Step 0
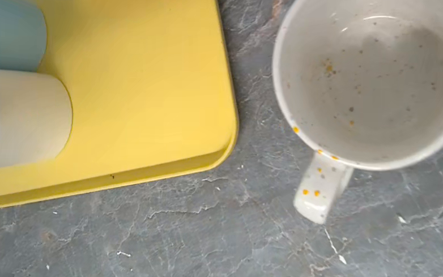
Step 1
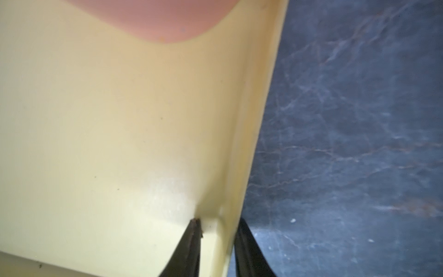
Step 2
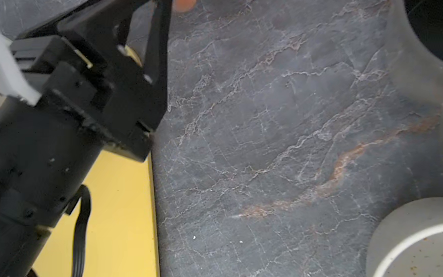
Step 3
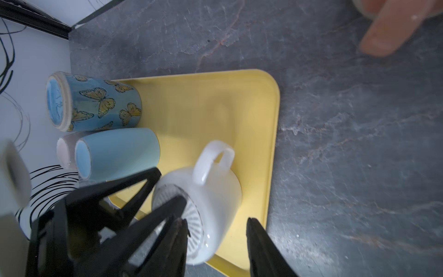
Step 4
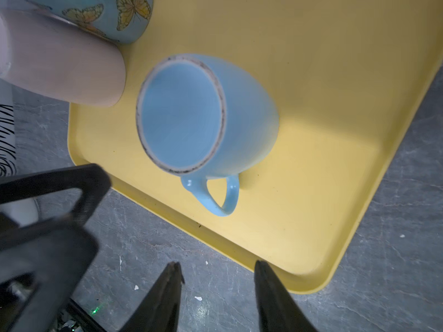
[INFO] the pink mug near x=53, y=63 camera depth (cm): 17.3
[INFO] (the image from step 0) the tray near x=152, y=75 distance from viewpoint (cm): 33.3
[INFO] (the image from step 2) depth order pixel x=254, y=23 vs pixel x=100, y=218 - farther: pixel x=100, y=218
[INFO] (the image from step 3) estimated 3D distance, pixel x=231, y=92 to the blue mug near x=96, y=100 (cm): 20.9
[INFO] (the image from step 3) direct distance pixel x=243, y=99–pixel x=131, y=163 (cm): 20.1
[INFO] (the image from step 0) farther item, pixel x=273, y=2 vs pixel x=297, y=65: pixel x=273, y=2
